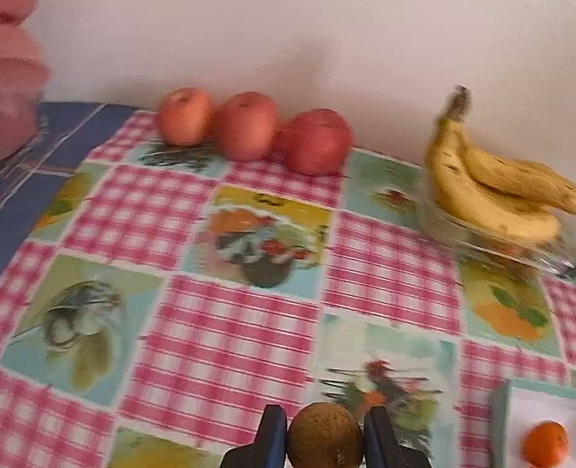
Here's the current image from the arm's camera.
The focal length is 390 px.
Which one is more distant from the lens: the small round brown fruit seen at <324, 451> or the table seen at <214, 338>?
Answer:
The table, by depth.
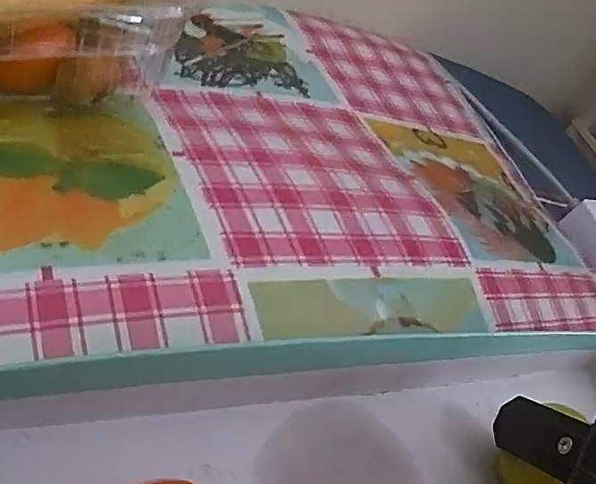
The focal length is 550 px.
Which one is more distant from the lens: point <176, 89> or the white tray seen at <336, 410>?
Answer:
Point <176, 89>, by depth.
